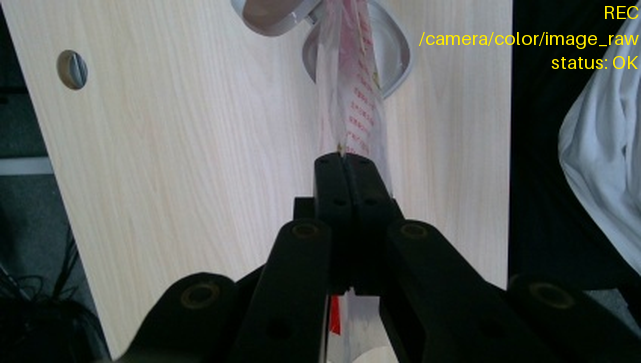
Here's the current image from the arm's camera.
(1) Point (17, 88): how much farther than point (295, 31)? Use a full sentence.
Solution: Point (17, 88) is more remote from the camera than point (295, 31) by 83.8 cm.
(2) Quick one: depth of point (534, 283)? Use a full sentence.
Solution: The distance between the camera and point (534, 283) comes out to 6.0 cm.
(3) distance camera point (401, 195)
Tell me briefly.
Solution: The camera is separated from point (401, 195) by 36.2 cm.
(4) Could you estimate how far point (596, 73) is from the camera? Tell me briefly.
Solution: The camera sees point (596, 73) at a depth of 32.5 cm.
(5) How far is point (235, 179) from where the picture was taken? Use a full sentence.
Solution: Relative to the camera, point (235, 179) sits at a depth of 40.5 cm.
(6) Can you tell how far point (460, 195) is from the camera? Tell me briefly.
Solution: Point (460, 195) is at a depth of 34.7 cm.
